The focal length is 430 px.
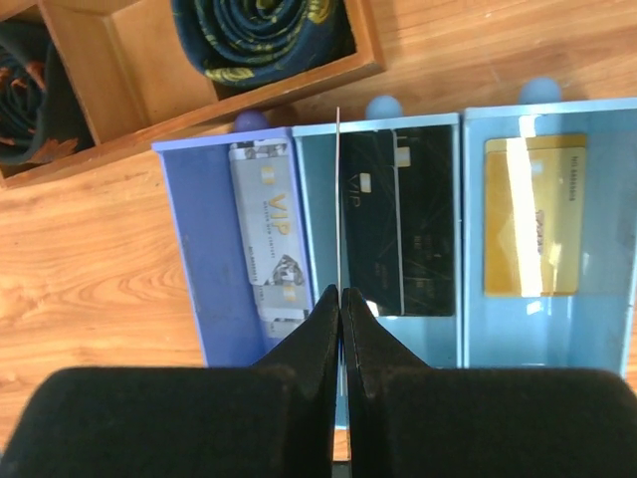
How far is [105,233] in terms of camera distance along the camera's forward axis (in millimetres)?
344

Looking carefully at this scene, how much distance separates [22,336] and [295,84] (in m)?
0.359

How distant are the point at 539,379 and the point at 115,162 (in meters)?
0.340

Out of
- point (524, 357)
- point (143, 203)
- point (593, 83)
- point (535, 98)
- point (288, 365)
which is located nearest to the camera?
point (288, 365)

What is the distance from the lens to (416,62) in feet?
0.803

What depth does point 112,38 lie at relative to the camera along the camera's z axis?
0.952 feet

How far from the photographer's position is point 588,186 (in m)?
0.223

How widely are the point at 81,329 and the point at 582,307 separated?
1.269ft

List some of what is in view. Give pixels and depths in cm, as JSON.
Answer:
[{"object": "gold card", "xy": [533, 214], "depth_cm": 24.1}, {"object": "tray", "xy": [205, 249], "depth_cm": 26.2}, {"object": "silver VIP card", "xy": [267, 229], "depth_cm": 29.1}]

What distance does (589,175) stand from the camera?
8.66 inches

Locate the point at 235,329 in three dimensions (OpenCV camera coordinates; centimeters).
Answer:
(-5.4, 5.9, 28.4)

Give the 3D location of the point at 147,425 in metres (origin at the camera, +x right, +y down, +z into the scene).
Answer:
(-0.012, 0.014, 0.032)

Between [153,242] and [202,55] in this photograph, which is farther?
[153,242]

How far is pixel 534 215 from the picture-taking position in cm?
24.1

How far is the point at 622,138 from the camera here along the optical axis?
0.594 feet

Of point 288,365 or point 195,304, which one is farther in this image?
point 195,304

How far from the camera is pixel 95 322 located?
1.229ft

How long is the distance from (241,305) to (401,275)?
113 millimetres
